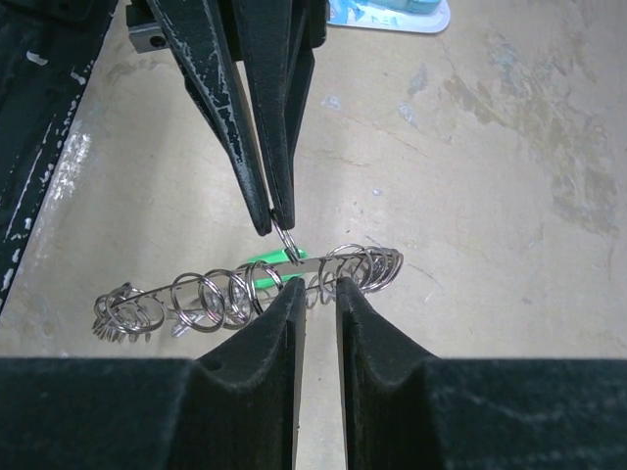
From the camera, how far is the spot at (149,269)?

11.0 inches.

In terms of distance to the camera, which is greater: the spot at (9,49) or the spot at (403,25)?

The spot at (403,25).

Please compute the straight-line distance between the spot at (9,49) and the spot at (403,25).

12.6 inches.

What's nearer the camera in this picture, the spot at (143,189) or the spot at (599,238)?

The spot at (143,189).

